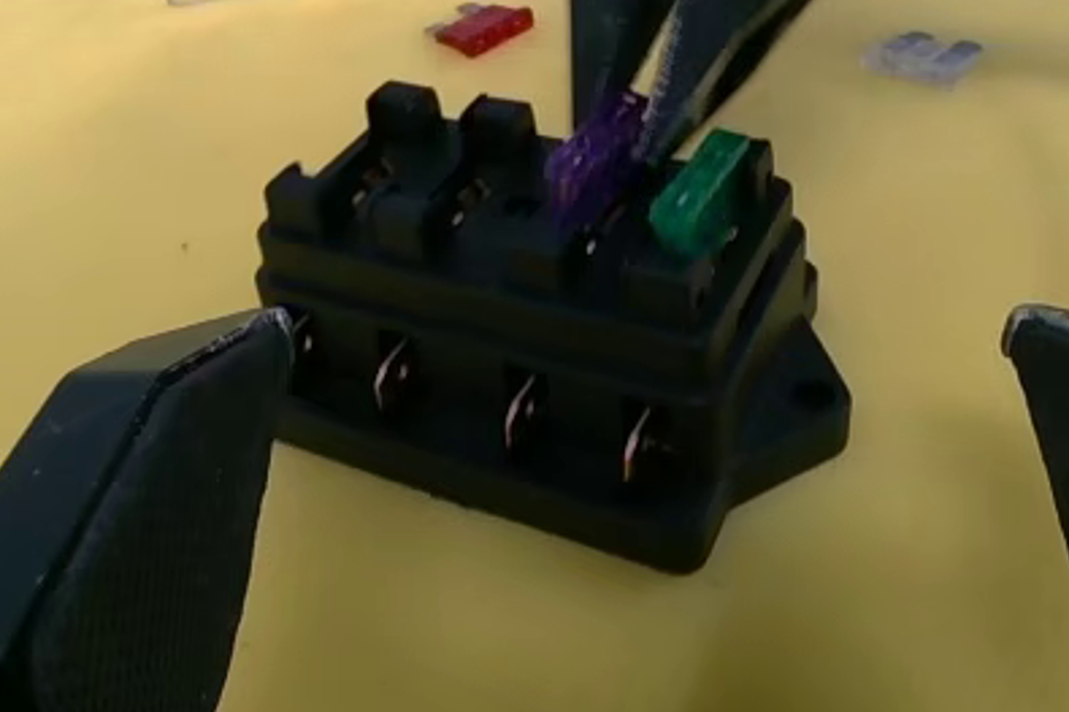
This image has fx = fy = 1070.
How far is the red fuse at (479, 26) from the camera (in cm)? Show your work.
Physical span ≈ 2.0 cm
Opposite edges: (442, 45), (522, 5)
Span in pixels = √((522 − 442)² + (45 − 5)²) = 89 px
Depth = focal length × physical span ÷ span in pixels = 1070 × 2.0 ÷ 89 = 24.0 cm
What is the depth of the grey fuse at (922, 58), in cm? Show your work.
Physical span ≈ 2.0 cm
Opposite edges: (871, 49), (972, 67)
Span in pixels = √((972 − 871)² + (67 − 49)²) = 103 px
Depth = focal length × physical span ÷ span in pixels = 1070 × 2.0 ÷ 103 = 20.8 cm
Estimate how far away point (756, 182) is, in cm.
12.5
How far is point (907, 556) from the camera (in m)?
0.116
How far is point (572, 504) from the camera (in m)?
0.122
